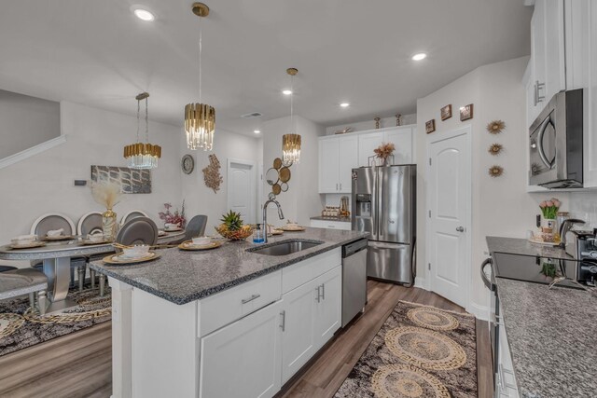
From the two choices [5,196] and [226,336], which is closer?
[226,336]

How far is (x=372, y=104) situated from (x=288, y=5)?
2405mm

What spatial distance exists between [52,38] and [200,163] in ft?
10.1

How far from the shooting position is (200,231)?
12.9ft

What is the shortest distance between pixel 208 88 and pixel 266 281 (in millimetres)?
2820

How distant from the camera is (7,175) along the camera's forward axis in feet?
11.2

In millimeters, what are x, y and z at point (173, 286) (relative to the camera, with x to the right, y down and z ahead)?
(-564, 397, 1198)

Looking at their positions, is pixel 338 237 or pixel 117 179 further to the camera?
pixel 117 179

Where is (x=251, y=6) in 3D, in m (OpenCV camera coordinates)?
(-0.34, -1.40, 1.92)

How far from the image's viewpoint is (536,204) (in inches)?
102

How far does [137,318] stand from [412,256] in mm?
3384

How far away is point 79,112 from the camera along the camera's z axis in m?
3.96

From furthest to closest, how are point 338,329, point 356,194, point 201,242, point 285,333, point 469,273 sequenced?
point 356,194, point 469,273, point 338,329, point 201,242, point 285,333

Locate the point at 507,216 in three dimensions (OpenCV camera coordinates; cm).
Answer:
(214, 18, 270)

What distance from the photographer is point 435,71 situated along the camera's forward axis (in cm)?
291

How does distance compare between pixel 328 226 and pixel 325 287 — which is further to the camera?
pixel 328 226

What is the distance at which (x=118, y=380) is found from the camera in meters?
1.48

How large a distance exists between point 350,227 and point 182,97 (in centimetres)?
316

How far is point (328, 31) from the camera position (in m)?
2.21

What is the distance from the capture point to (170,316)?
1.26 m

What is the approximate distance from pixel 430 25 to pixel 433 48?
390 mm

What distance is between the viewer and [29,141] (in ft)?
13.1

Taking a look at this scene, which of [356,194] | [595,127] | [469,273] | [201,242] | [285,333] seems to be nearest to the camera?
[595,127]
